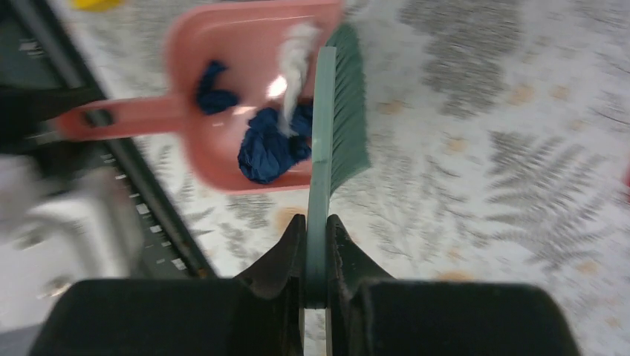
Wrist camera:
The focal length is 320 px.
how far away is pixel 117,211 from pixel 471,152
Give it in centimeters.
25 cm

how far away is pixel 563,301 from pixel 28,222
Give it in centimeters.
41 cm

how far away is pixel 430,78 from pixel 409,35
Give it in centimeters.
4 cm

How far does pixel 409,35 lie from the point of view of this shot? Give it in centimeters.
23 cm

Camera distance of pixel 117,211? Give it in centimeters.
12 cm

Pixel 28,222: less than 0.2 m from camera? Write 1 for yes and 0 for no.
1

